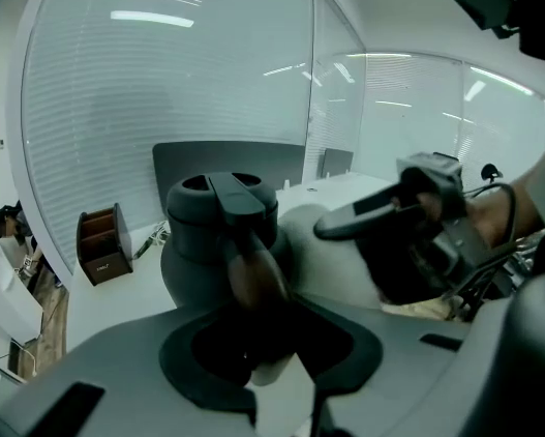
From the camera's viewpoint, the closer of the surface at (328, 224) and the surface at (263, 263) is the surface at (263, 263).
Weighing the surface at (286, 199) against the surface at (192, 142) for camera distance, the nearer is the surface at (192, 142).
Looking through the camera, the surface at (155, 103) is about 337 mm away.
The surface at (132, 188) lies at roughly 380 mm from the camera.
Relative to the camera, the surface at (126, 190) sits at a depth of 367 mm.
